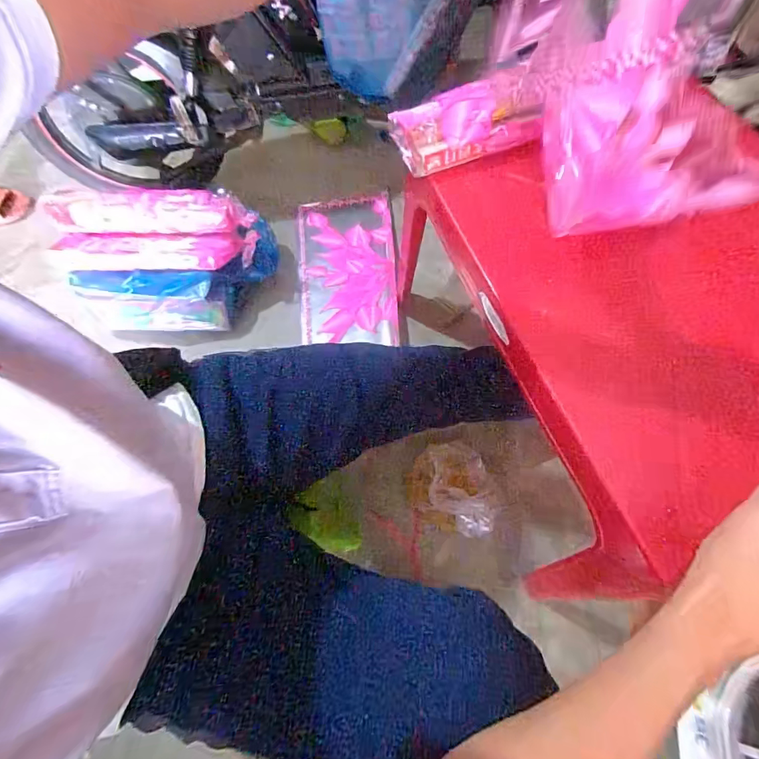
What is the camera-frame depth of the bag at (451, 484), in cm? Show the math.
Edges: (451, 441), (451, 533)
Actual span across the line of sight ≈ 17.4 cm
Span in the image = 533 - 441 = 92 px
Focal length ≈ 430 px
Distance = focal length * actual span / span in the image = 430 * 17.4 / 92 = 81.3 cm
